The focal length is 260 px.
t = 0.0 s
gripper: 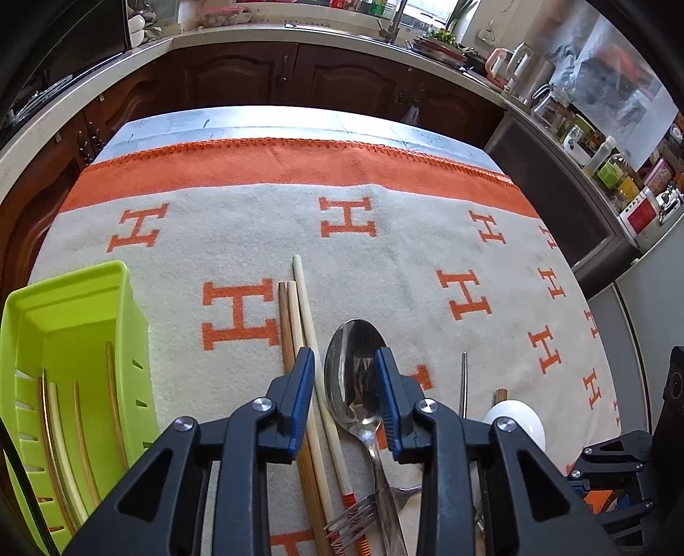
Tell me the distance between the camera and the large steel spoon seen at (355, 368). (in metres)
approx. 0.130 metres
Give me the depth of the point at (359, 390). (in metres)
approx. 0.128 metres
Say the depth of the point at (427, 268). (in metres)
approx. 0.205 metres
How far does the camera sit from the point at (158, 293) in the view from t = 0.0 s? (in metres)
approx. 0.140 metres
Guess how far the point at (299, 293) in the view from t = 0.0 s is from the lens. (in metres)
approx. 0.164 metres
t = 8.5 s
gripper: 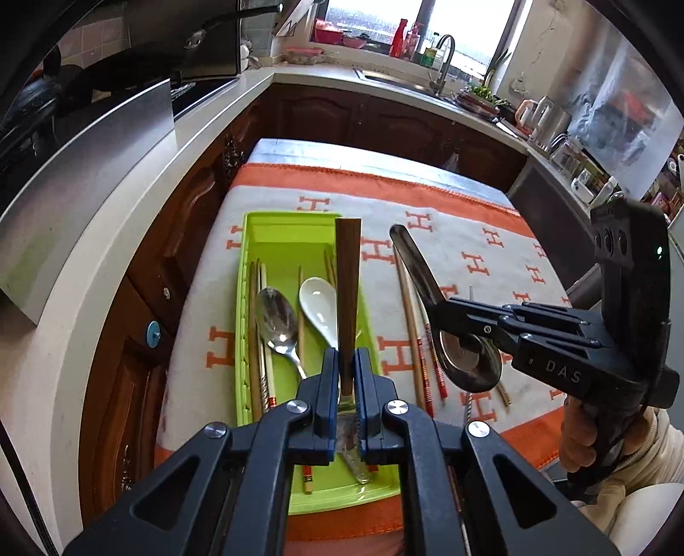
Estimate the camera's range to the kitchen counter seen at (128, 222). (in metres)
approx. 0.184 metres
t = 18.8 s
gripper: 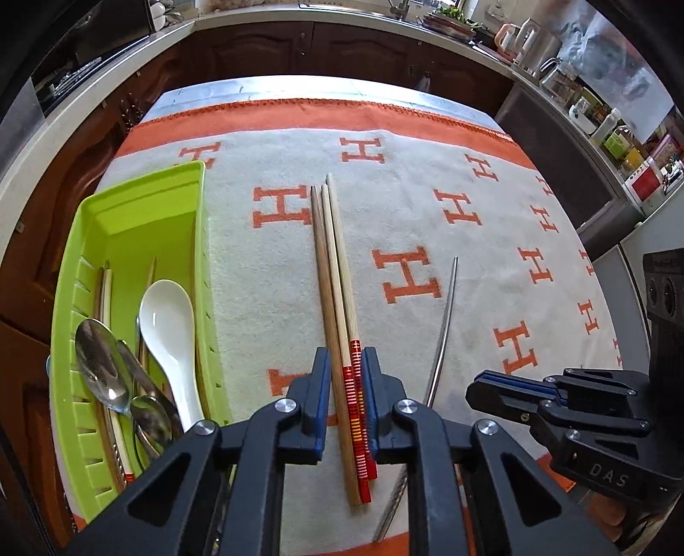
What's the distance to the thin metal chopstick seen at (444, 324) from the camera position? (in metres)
approx. 0.183 metres
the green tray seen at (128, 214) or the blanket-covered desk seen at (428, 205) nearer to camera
the green tray
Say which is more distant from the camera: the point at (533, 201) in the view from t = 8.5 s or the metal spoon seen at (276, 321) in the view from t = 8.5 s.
the point at (533, 201) in the view from t = 8.5 s
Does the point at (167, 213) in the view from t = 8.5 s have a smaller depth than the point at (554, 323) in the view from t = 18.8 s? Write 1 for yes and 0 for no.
0
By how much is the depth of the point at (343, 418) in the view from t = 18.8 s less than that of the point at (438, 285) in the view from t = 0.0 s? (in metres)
0.056 metres
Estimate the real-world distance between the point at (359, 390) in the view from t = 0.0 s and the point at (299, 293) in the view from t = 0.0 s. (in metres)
approx. 0.070 metres
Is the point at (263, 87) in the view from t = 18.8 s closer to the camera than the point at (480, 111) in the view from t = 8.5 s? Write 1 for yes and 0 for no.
1
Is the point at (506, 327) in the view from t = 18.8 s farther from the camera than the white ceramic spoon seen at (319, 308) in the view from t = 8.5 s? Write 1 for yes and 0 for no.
0
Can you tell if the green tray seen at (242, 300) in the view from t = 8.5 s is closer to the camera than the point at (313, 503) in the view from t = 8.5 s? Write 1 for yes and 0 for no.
0
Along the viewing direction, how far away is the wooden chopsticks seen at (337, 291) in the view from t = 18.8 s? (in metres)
approx. 0.175 metres
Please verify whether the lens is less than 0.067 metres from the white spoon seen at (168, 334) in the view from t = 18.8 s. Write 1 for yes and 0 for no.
0
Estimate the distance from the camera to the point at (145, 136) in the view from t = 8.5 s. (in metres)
approx. 0.228 metres
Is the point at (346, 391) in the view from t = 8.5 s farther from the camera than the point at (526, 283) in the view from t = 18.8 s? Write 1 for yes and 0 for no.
0
